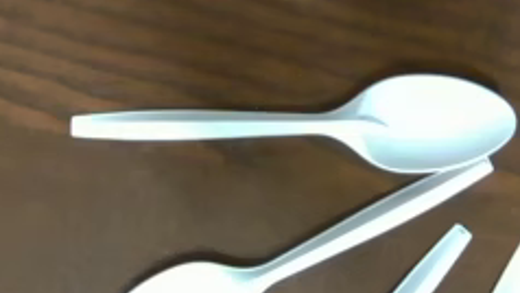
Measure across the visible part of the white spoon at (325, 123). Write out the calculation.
Real span: about 16.9 cm
Endpoints: (73, 123), (514, 123)
Span in the image = 514 - 73 = 441 px
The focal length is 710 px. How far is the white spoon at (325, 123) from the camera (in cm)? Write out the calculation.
Distance from the camera = focal length * real span / span in the image = 710 * 16.9 / 441 = 27.2 cm
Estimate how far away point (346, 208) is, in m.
0.278
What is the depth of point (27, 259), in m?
0.279
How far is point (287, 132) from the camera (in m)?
0.277
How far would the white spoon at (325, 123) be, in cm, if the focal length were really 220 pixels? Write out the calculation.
Distance from the camera = focal length * real span / span in the image = 220 * 16.9 / 441 = 8.4 cm
